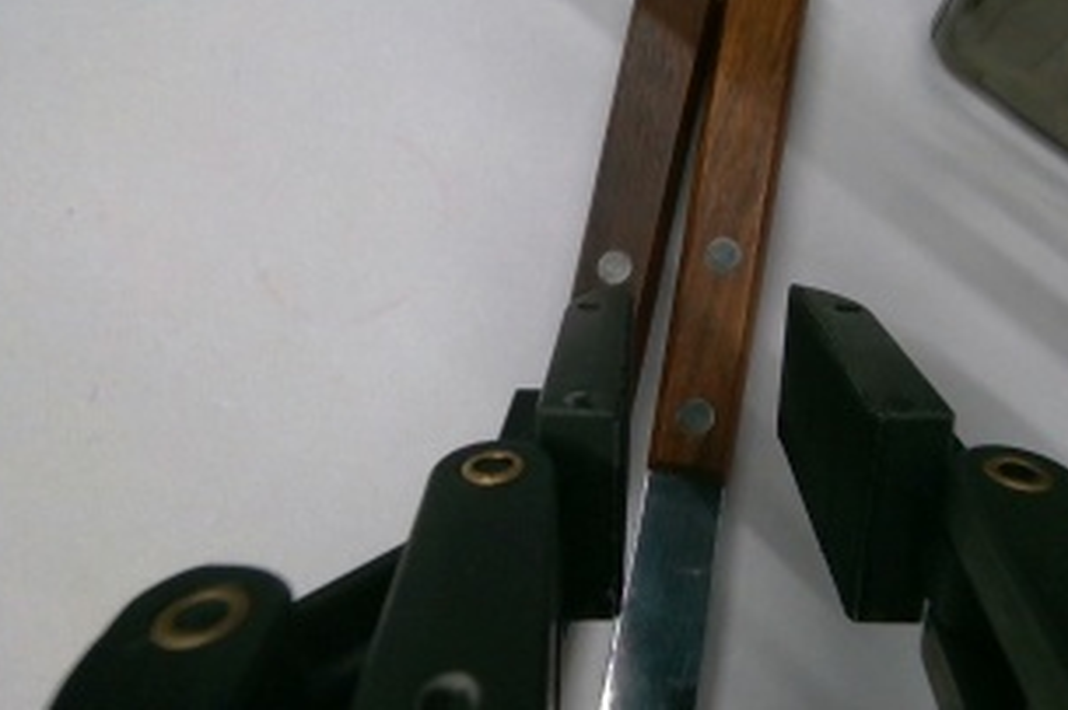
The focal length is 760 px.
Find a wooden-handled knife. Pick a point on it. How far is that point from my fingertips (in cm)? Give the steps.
Where the fingertips would meet: at (693, 334), depth ≈ 11.2 cm
Wooden-handled knife: at (733, 187), depth ≈ 13.2 cm
Forward = object depth - fingertip depth = 13.2 - 11.2 = 2.0 cm
Right of the fingertips ≈ 0.8 cm
Down from the fingertips ≈ -2.4 cm
Straight-line distance = sqrt(forward^2 + right^2 + down^2) = sqrt(2.0^2 + 0.8^2 + (-2.4)^2) = 3.2 cm
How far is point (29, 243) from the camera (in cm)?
15.1
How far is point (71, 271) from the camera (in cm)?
14.9
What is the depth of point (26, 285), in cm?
14.9
